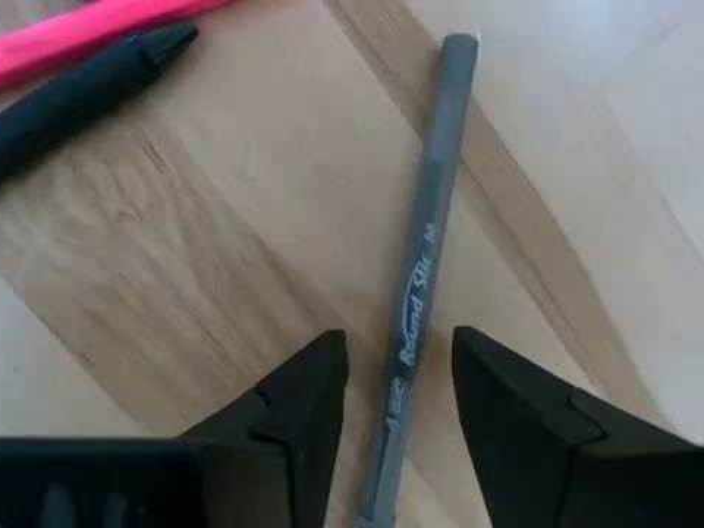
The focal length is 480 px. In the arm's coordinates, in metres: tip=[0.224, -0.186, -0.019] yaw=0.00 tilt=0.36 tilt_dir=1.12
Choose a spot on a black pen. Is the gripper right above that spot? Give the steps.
Black pen: pixel (35, 125)
Spot straight below the gripper: (400, 351)
Error right in the image ≈ -0.070 m
Error up in the image ≈ 0.046 m
Image right, in the arm's axes = (cos(yaw), sin(yaw)) = (cos(0.00), sin(0.00)) = (1.000, 0.000)
Image up, in the arm's axes = (-sin(yaw), cos(yaw)) = (0.000, 1.000)
Move = error right × image right + error up × image up = -0.070 × (1.000, 0.000) + 0.046 × (0.000, 1.000) = (-0.070, 0.046) m
Target = tip + move = (0.224, -0.186) + (-0.070, 0.046) = (0.154, -0.140) m
Length of the move = √((-0.070)² + 0.046²) = 0.084 m
Lined up (within 0.02 m)? 0.084 ≥ 0.02, so no
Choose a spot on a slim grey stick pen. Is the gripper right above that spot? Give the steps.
Slim grey stick pen: pixel (459, 49)
Spot straight below the gripper: (400, 351)
Error right in the image ≈ 0.009 m
Error up in the image ≈ 0.063 m
Image right, in the arm's axes = (cos(yaw), sin(yaw)) = (cos(0.00), sin(0.00)) = (1.000, 0.000)
Image up, in the arm's axes = (-sin(yaw), cos(yaw)) = (0.000, 1.000)
Move = error right × image right + error up × image up = 0.009 × (1.000, 0.000) + 0.063 × (0.000, 1.000) = (0.009, 0.063) m
Target = tip + move = (0.224, -0.186) + (0.009, 0.063) = (0.233, -0.123) m
Length of the move = √(0.009² + 0.063²) = 0.064 m
Lined up (within 0.02 m)? 0.064 ≥ 0.02, so no
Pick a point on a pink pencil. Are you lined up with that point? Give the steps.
Pink pencil: pixel (22, 56)
Spot straight below the gripper: (400, 351)
Error right in the image ≈ -0.072 m
Error up in the image ≈ 0.058 m
Image right, in the arm's axes = (cos(yaw), sin(yaw)) = (cos(0.00), sin(0.00)) = (1.000, 0.000)
Image up, in the arm's axes = (-sin(yaw), cos(yaw)) = (0.000, 1.000)
Move = error right × image right + error up × image up = -0.072 × (1.000, 0.000) + 0.058 × (0.000, 1.000) = (-0.072, 0.058) m
Target = tip + move = (0.224, -0.186) + (-0.072, 0.058) = (0.152, -0.128) m
Length of the move = √((-0.072)² + 0.058²) = 0.092 m
Lined up (within 0.02 m)? 0.092 ≥ 0.02, so no
